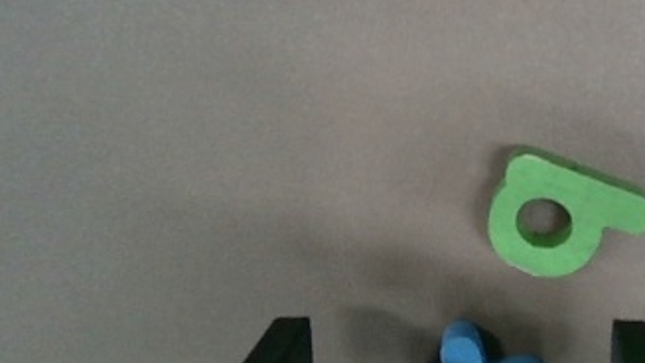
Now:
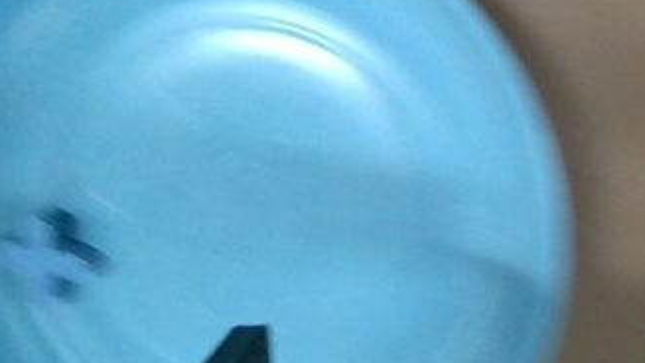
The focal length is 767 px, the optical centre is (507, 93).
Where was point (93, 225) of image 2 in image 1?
out of view
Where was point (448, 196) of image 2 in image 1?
out of view
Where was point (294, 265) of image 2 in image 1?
out of view
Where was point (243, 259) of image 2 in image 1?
out of view
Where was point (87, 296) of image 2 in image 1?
out of view
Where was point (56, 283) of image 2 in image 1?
out of view
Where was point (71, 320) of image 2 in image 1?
out of view
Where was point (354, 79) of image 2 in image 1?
out of view
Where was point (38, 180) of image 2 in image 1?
out of view
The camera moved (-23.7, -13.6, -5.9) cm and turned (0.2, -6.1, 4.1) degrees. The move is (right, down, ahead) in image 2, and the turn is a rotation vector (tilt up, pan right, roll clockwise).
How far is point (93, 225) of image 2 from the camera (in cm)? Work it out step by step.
Same point in image 1: out of view, so can't triangulate
Depth by eye ≈ 24.0 cm
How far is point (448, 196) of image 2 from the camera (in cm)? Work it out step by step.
Same point in image 1: out of view, so can't triangulate
Depth by eye ≈ 22.4 cm
